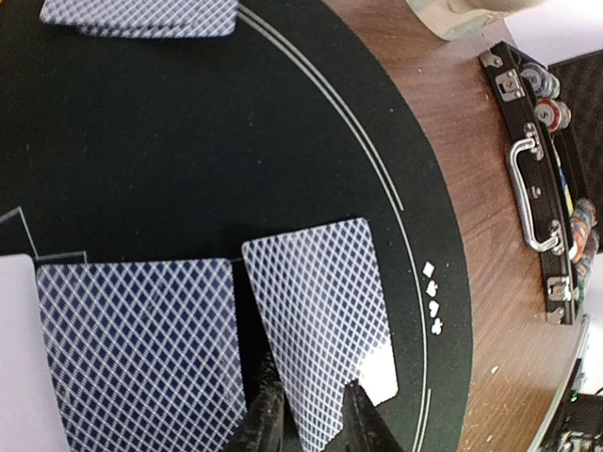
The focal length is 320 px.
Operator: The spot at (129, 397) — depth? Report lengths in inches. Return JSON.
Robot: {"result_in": 3.0}
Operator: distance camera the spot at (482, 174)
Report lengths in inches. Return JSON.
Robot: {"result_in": 8.3}
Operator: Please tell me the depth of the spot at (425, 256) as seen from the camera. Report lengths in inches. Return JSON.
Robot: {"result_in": 6.2}
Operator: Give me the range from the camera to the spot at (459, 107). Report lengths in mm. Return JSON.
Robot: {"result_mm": 205}
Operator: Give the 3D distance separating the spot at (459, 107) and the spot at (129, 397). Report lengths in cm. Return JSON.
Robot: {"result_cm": 25.4}
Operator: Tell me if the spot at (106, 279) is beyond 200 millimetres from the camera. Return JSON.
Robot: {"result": false}
